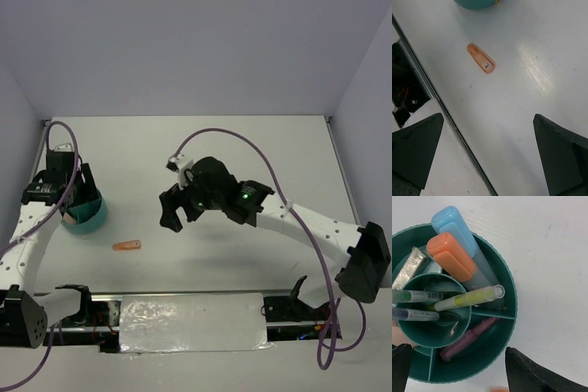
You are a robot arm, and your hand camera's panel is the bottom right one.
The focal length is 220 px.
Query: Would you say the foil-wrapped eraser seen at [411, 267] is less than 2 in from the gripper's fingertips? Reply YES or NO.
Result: NO.
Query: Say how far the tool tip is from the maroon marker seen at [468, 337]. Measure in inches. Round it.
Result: 4 in.
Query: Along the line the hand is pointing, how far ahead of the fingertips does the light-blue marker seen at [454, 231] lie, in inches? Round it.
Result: 3 in.
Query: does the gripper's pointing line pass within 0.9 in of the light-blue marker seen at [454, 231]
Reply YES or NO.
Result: NO.
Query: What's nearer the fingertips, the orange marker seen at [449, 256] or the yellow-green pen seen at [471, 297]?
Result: The yellow-green pen.
